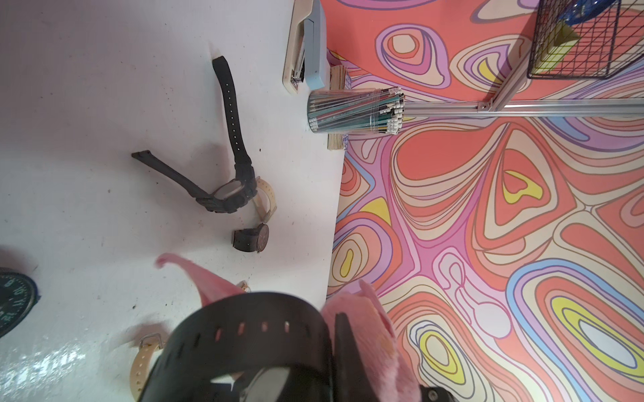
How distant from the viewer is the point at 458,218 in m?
0.693

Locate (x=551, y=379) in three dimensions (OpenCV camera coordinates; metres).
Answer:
(0.585, 0.435, 0.575)

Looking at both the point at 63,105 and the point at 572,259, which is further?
the point at 572,259

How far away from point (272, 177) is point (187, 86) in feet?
0.588

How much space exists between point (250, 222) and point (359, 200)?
0.525 m

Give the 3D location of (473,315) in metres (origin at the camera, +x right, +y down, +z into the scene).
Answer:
(0.432, 0.316, 0.647)

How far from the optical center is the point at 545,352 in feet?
1.920

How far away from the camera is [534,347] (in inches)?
23.36

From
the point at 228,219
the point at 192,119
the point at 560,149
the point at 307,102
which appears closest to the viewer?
the point at 192,119

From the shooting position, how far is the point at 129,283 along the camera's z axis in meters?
0.192

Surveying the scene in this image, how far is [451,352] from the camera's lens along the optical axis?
2.143 ft

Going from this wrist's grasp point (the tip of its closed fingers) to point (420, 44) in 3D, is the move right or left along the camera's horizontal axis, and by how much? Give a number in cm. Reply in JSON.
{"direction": "right", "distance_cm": 22.7}

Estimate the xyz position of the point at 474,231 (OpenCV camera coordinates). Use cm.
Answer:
(45.3, 9.5, 67.3)

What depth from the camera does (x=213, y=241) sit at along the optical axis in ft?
0.901

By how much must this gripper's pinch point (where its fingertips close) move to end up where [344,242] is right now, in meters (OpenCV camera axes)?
(0.075, 0.096, 0.709)

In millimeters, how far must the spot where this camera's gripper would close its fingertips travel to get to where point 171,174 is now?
189

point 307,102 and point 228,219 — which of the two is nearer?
point 228,219

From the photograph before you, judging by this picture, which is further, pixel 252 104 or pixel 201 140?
pixel 252 104

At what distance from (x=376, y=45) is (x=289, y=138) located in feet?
1.092

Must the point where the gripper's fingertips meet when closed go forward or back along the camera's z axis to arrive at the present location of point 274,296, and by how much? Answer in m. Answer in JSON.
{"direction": "back", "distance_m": 0.022}

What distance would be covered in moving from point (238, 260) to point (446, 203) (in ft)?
2.116

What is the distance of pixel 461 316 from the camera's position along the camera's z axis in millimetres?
656

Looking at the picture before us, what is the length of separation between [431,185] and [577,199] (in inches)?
14.17

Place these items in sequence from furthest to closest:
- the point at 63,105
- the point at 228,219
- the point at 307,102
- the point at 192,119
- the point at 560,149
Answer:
the point at 560,149
the point at 307,102
the point at 228,219
the point at 192,119
the point at 63,105

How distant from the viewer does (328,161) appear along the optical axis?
2.091 feet

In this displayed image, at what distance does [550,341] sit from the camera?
1.916 feet

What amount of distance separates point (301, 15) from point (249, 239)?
36.2 cm
